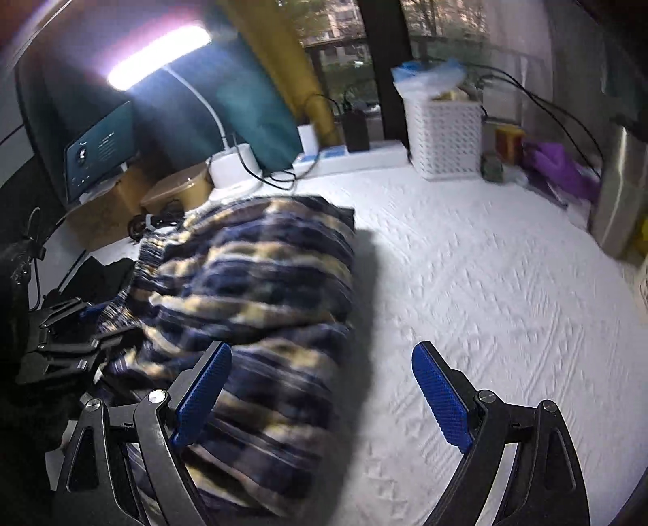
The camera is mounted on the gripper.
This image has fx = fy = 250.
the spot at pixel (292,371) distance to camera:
13.1 cm
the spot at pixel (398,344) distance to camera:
16.4 cm
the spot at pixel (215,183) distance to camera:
42.4 cm
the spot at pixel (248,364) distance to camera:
12.9 cm
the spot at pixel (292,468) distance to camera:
10.2 cm
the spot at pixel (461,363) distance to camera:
14.1 cm
